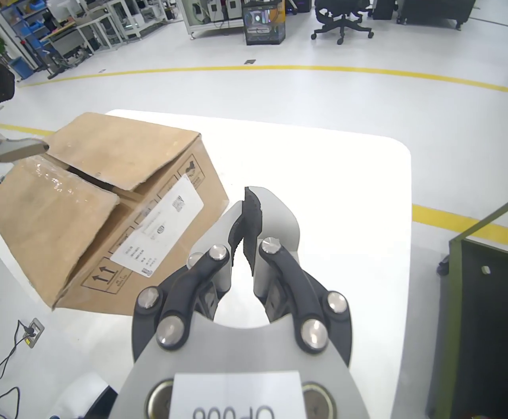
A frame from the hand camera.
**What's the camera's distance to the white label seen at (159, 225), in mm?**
About 243 mm from the camera.

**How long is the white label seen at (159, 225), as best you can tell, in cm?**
Estimated 13.0 cm.

